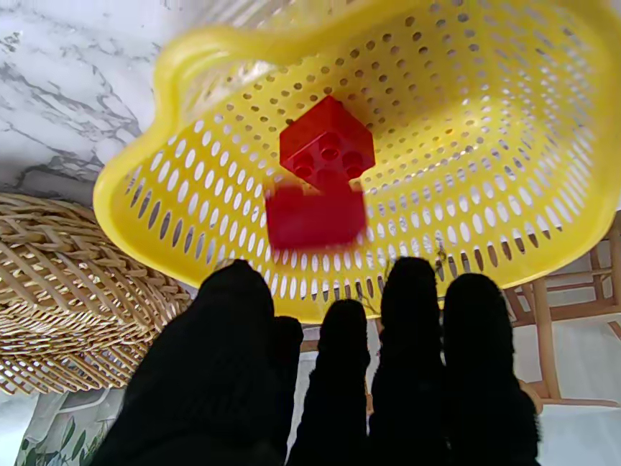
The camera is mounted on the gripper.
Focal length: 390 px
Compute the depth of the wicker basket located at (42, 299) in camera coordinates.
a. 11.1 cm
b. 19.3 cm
b
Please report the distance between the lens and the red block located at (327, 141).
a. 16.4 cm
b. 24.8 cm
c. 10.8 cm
a
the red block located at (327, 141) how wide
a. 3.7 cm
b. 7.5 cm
a
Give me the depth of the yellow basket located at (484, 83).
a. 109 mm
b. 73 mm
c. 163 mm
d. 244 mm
c
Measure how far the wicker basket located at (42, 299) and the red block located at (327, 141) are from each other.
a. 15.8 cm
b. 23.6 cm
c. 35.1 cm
a
